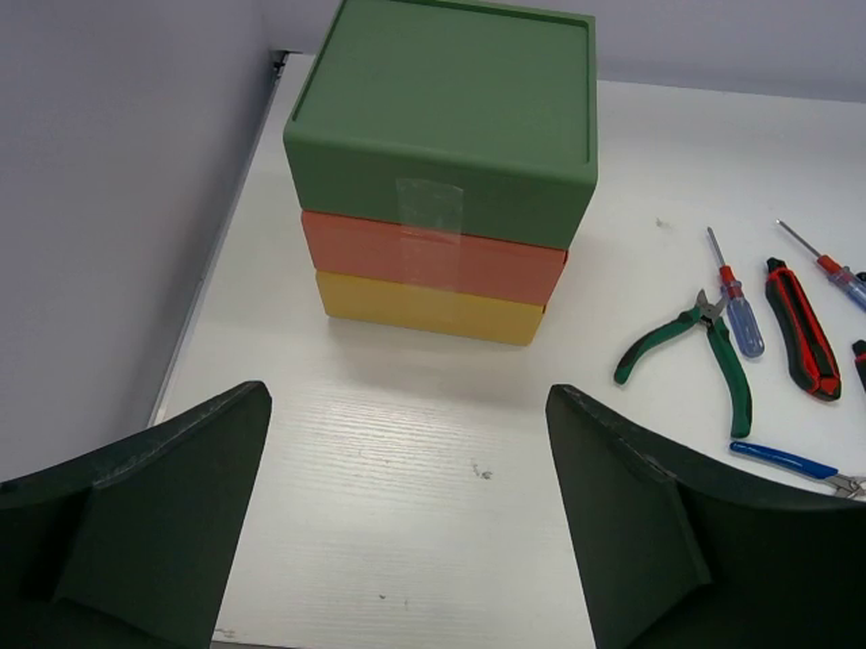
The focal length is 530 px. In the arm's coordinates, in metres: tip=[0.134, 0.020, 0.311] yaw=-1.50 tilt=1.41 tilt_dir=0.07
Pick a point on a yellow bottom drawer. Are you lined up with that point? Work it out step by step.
Yellow bottom drawer: pixel (356, 298)
Where the gripper would land, going straight down: (407, 551)
Offset right in the image ~ -0.051 m
Offset up in the image ~ 0.207 m
Image right, in the arm's axes = (cos(yaw), sin(yaw)) = (cos(-1.50), sin(-1.50)) = (0.071, -0.997)
Image up, in the arm's axes = (-sin(yaw), cos(yaw)) = (0.997, 0.071)
Move = offset right * image right + offset up * image up = -0.051 * (0.071, -0.997) + 0.207 * (0.997, 0.071) = (0.203, 0.066) m
Target = tip + move = (0.134, 0.020) + (0.203, 0.066) = (0.337, 0.086) m
Length of the move = sqrt(0.203**2 + 0.066**2) = 0.213 m
Lined up (within 0.02 m)? 0.213 >= 0.02, so no
